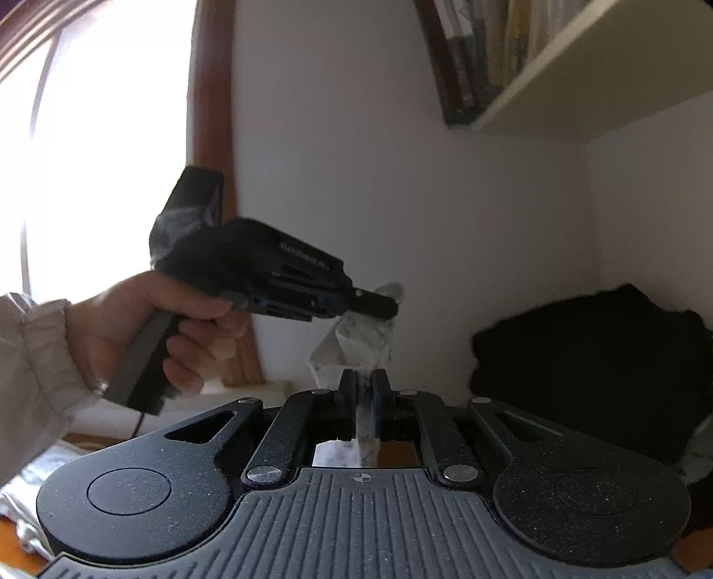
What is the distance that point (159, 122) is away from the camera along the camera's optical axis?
0.54 meters

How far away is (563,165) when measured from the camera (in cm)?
43.1

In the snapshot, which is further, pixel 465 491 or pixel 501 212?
pixel 501 212

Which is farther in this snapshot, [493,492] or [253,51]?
[253,51]

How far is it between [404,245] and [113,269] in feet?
2.01

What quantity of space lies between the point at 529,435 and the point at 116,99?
0.97 meters

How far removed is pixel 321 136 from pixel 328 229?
0.464 feet

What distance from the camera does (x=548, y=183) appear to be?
43.9 cm

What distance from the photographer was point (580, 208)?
0.44 metres

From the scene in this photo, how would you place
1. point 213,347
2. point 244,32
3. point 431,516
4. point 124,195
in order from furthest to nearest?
point 124,195, point 244,32, point 213,347, point 431,516

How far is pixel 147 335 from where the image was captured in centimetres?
19.9

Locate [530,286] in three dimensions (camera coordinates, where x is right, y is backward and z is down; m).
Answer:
(0.248, -0.458, -0.026)

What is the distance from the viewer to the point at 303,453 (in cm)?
6.9

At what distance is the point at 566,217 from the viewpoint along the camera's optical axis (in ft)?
1.46

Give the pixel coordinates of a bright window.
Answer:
(103, 156)

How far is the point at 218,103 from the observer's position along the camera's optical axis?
0.45 meters

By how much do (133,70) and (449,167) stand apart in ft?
2.66

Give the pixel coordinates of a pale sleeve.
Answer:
[30, 356]

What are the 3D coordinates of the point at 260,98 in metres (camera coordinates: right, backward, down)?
(-0.166, -0.431, -0.322)
